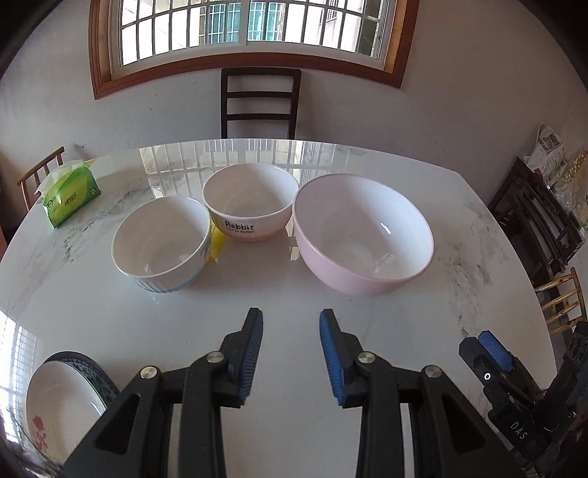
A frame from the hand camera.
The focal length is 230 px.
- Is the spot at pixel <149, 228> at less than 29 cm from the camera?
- Yep
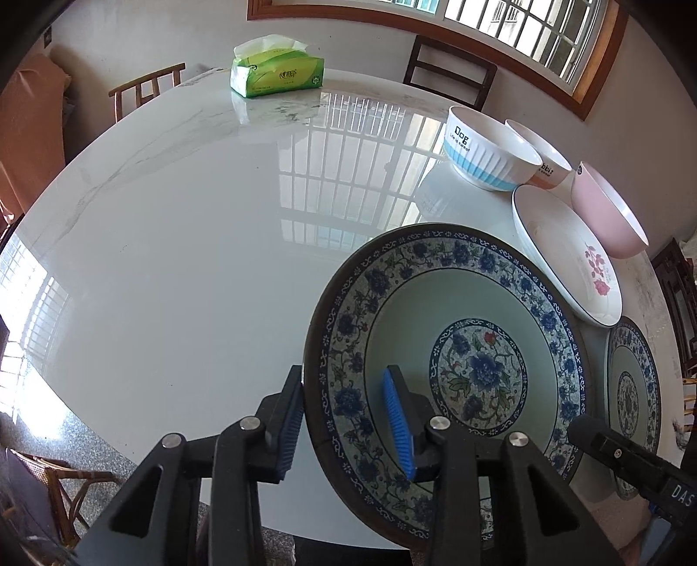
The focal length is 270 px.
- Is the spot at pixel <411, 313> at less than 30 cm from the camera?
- Yep
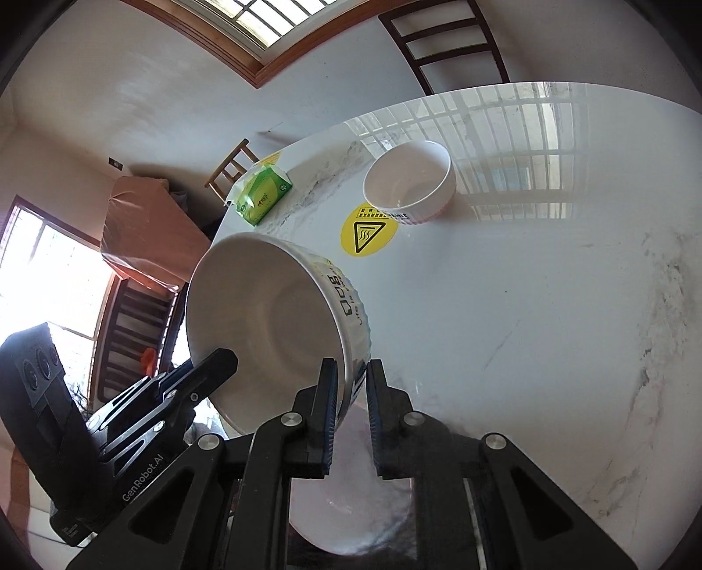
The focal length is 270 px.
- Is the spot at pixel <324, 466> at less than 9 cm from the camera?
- Yep
